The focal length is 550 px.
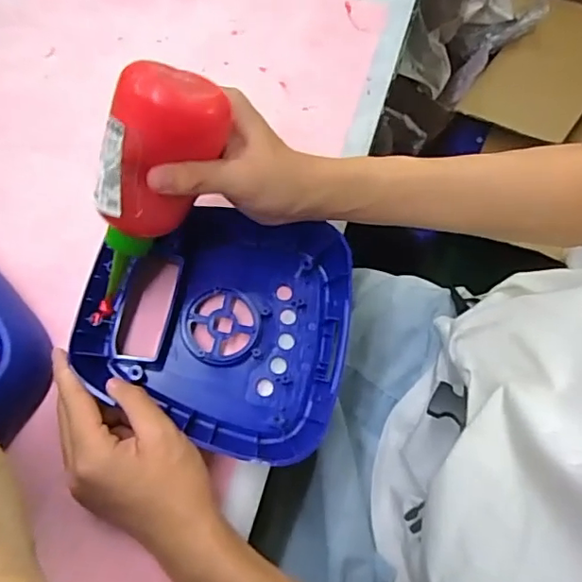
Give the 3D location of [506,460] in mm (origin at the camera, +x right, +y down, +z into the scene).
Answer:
(143, 113, 399)

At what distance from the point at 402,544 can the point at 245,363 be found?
0.804 feet

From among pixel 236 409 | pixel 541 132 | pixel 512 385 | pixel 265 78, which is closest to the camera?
pixel 236 409

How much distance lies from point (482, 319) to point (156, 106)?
1.059ft

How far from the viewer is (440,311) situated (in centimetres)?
57.3

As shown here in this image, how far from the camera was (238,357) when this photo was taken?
0.390 metres

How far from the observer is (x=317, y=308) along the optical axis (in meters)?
0.411

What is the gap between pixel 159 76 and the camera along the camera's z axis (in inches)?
11.28

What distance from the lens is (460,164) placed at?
1.262ft

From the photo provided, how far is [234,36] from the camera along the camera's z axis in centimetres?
48.8

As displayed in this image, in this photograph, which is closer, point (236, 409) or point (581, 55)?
point (236, 409)

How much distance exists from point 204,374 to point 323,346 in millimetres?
88

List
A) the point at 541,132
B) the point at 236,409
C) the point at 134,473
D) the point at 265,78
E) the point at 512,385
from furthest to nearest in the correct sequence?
the point at 541,132 > the point at 265,78 > the point at 512,385 > the point at 236,409 > the point at 134,473

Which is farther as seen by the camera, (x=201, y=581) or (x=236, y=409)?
(x=236, y=409)

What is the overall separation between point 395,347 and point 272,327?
0.657ft

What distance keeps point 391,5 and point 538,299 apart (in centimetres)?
30.4

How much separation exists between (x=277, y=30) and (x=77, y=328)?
33.0 centimetres

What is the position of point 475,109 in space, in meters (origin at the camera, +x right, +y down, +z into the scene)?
(0.338, -0.338, 1.033)

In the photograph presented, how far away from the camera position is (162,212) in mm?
316

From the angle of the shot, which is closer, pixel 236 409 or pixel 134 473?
pixel 134 473

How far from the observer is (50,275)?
1.338 ft

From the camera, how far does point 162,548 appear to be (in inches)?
12.62

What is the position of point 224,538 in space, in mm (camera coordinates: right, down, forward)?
(-39, 141, 323)
